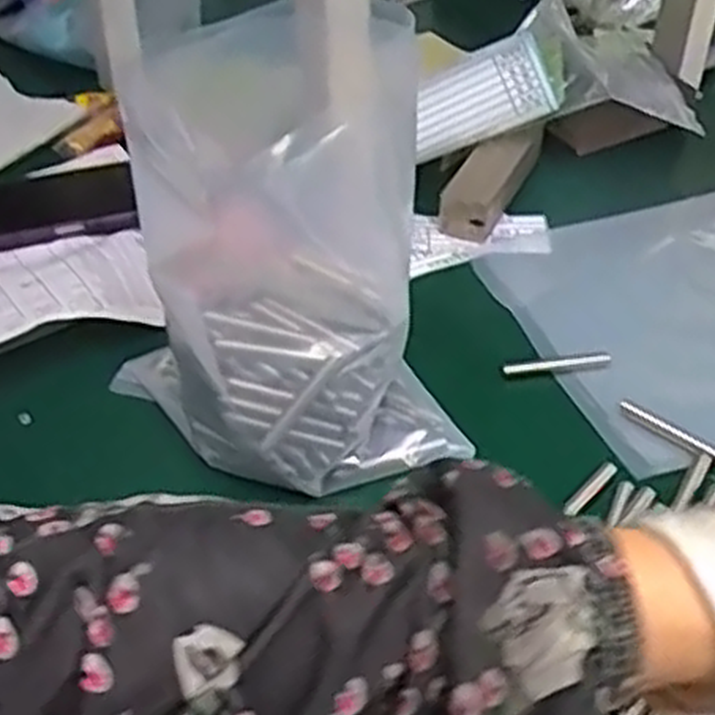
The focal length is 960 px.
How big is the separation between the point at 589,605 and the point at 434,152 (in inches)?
17.60

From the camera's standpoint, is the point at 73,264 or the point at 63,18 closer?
the point at 73,264

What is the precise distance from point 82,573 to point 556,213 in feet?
1.576

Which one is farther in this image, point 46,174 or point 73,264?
point 46,174

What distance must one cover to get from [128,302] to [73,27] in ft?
1.043

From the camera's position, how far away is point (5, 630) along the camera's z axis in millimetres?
218

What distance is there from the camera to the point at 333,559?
0.768ft

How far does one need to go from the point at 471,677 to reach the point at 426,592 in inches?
0.84

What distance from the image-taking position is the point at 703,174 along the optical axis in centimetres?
68.2

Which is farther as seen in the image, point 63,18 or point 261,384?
point 63,18

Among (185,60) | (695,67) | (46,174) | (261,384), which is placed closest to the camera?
(185,60)

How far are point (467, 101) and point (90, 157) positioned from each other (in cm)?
27.3

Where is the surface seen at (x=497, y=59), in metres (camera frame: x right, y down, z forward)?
(0.091, -0.193, 0.616)

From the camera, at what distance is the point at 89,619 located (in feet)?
0.728

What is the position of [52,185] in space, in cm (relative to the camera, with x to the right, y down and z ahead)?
(-21.4, -12.1, 65.5)

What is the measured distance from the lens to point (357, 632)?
9.16 inches

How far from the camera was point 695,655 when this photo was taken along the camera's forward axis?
0.237 m

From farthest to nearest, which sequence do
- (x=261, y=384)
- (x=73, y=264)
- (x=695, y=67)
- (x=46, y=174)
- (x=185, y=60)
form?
(x=695, y=67) > (x=46, y=174) > (x=73, y=264) > (x=261, y=384) > (x=185, y=60)

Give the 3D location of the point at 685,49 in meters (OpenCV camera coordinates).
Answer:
(0.246, -0.232, 0.724)

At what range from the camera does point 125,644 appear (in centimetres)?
22.6

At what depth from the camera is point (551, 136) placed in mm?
691

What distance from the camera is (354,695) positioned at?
233mm

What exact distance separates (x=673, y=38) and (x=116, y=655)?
0.656m
